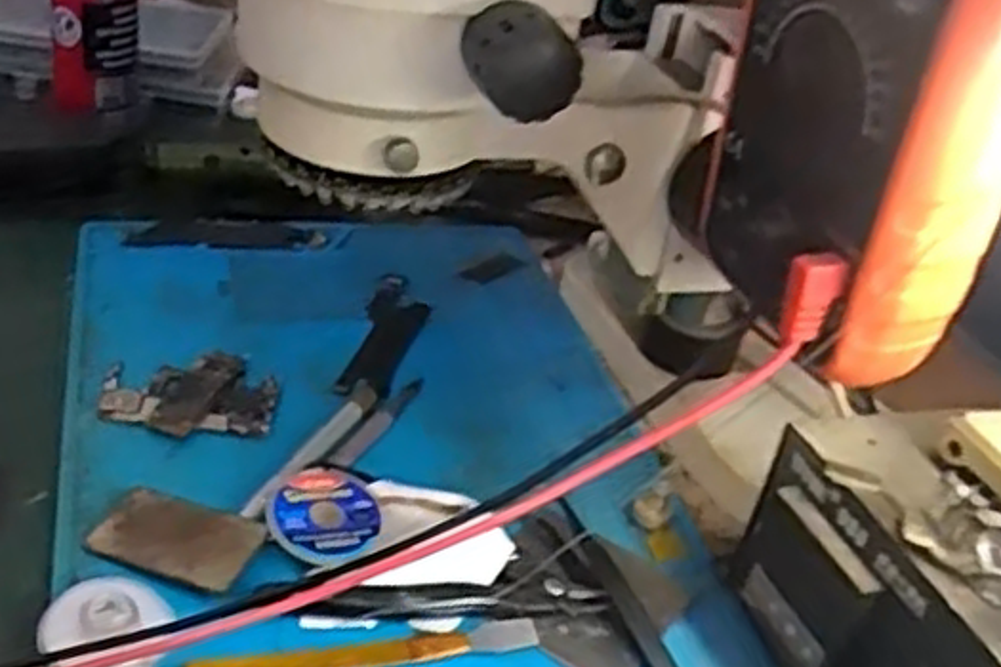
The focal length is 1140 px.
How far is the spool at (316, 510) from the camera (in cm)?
43.3
